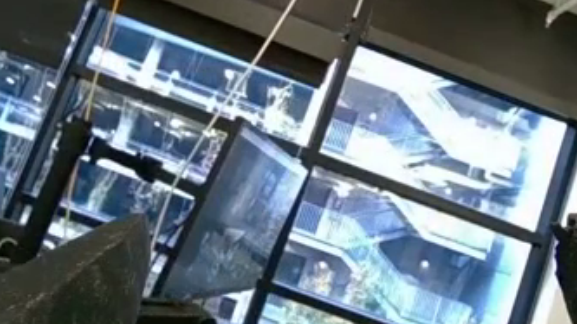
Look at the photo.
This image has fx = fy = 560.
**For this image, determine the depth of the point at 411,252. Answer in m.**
3.503

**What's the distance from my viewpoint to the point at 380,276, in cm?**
348.6

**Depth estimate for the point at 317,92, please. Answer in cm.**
348.4

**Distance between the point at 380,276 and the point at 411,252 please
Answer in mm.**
246

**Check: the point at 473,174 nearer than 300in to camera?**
yes

